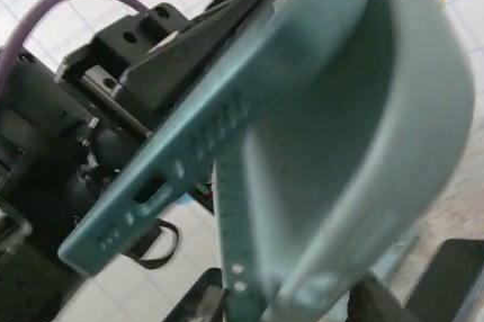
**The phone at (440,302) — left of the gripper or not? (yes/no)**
no

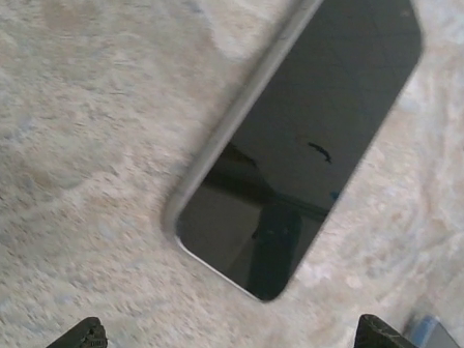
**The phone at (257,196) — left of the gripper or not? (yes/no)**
no

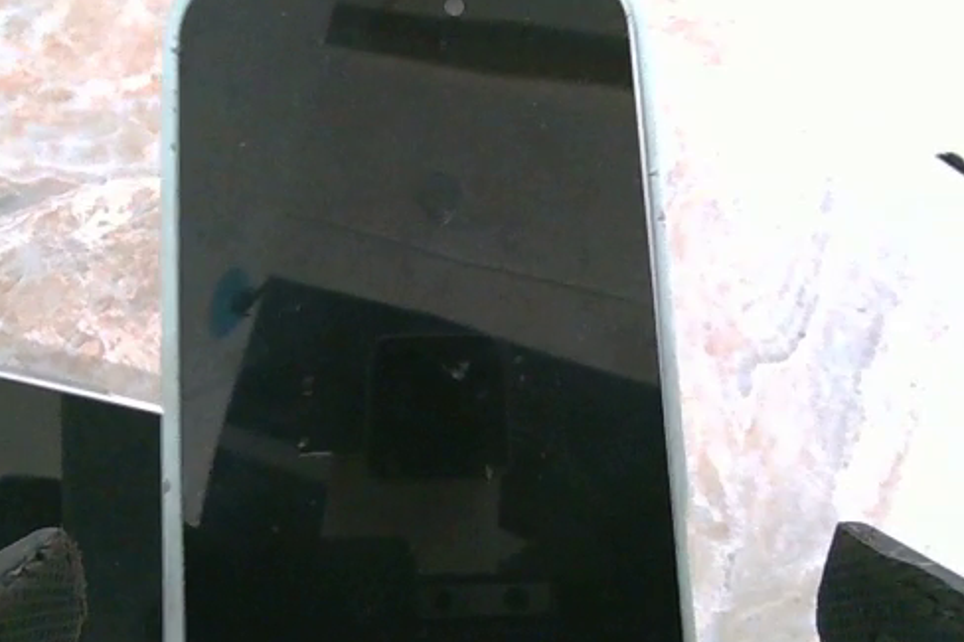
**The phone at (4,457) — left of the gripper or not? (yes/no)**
yes

